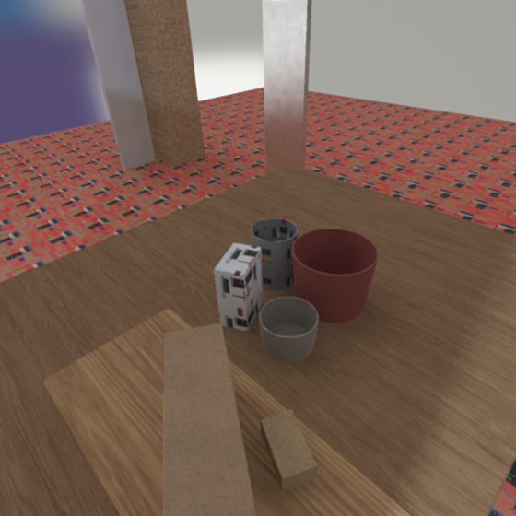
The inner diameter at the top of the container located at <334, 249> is 0.130 m.
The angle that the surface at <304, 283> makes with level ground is 86 deg.
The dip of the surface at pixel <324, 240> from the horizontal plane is 86 deg.
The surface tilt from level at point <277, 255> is 90 deg.
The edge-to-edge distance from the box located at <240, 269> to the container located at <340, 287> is 0.049 m.
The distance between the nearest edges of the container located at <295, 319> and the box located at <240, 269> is 0.026 m.
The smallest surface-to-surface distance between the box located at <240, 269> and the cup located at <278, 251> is 0.033 m.
